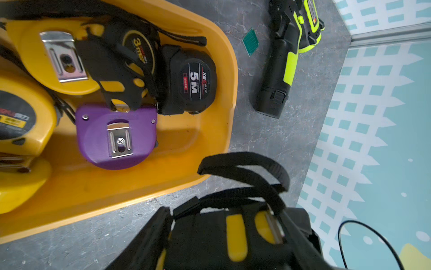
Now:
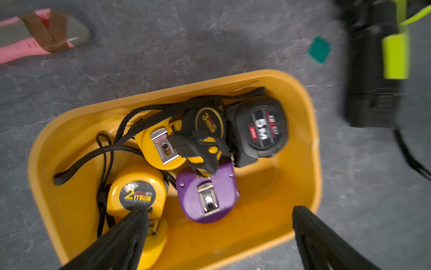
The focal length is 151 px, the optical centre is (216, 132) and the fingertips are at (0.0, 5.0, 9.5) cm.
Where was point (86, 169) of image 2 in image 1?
out of view
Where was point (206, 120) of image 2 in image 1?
[137, 46]
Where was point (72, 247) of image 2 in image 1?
out of view
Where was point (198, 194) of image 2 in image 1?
[108, 133]
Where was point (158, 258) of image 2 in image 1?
[26, 201]
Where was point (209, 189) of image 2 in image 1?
[123, 130]
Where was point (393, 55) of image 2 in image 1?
[289, 66]
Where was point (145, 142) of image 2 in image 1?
[28, 42]
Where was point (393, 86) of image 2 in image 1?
[285, 88]
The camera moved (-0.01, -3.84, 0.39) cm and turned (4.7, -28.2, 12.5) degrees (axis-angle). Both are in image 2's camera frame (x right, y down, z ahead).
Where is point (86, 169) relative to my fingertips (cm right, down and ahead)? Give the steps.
In image 1: out of view, so can't triangulate
Depth by eye ≈ 16.1 cm
Right of the camera ≈ -14.0 cm
Down from the camera ≈ 3.7 cm
From the fingertips = (right, down, depth) - fingertips = (-14.0, 3.7, 16.1) - (0.0, 5.0, 9.5) = (-14.0, -1.3, 6.6) cm
Is that point where the fingertips would close? no
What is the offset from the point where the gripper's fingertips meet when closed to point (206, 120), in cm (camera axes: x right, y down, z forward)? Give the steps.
In image 1: (137, 46)
Lens distortion: small, but non-square pixels can throw off triangulation
Depth by eye ≈ 14.9 cm
Right of the camera = (x - centre x) * depth / focal length = (206 - 216) * 14.9 / 151 = -1.0 cm
Down from the camera = (y - centre y) * depth / focal length = (120 - 132) * 14.9 / 151 = -1.2 cm
From the fingertips = (right, down, depth) - fingertips = (-1.0, -1.2, 14.9) - (0.0, 5.0, 9.5) = (-1.0, -6.2, 5.4) cm
Is that point where the fingertips would close? no
